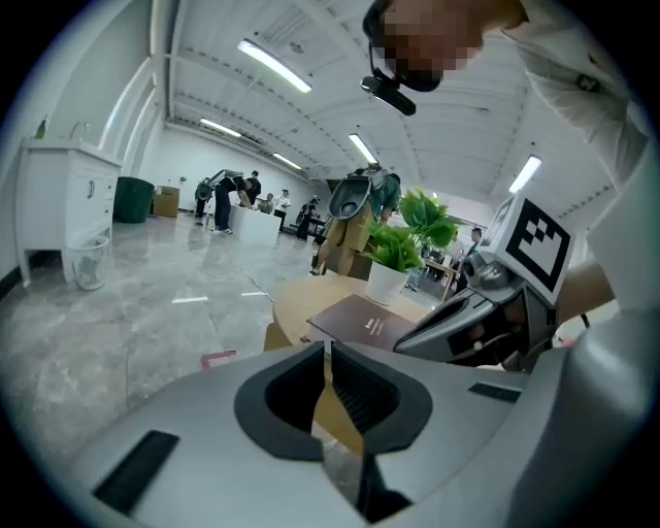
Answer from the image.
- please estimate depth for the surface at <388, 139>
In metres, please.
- about 2.60 m
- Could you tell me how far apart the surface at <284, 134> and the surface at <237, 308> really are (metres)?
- about 4.65 m
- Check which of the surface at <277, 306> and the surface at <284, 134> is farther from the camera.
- the surface at <284, 134>
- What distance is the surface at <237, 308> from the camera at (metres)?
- about 0.83 m
